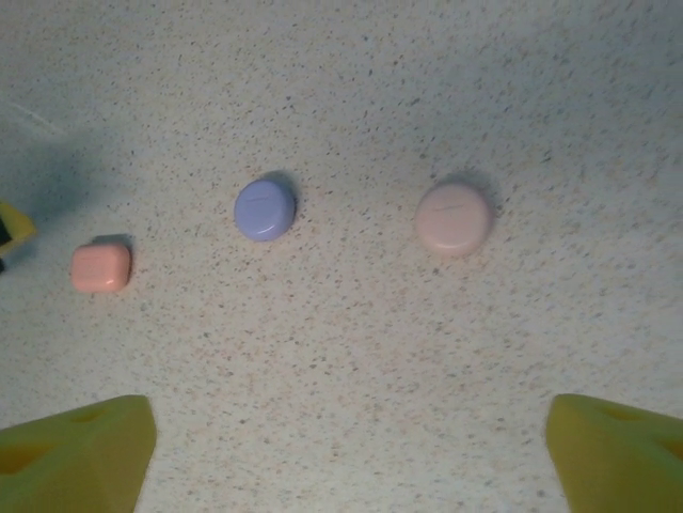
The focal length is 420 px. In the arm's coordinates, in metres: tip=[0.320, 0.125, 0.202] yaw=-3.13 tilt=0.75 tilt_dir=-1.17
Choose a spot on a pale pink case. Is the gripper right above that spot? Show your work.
Pale pink case: pixel (100, 266)
Going straight down, the gripper lands at: (448, 377)
Gap right in the image ≈ -0.291 m
Gap up in the image ≈ 0.092 m
Image right, in the arm's axes = (cos(yaw), sin(yaw)) = (cos(-3.13), sin(-3.13)) = (-1.000, -0.012)
Image up, in the arm's axes = (-sin(yaw), cos(yaw)) = (0.012, -1.000)
Move = gap right × image right + gap up × image up = -0.291 × (-1.000, -0.012) + 0.092 × (0.012, -1.000) = (0.292, -0.089) m
New position = tip + move = (0.320, 0.125) + (0.292, -0.089) = (0.612, 0.036) m
Distance to move = √(0.292² + (-0.089)²) = 0.305 m
Lined up (within 0.02 m)? 0.305 ≥ 0.02, so no
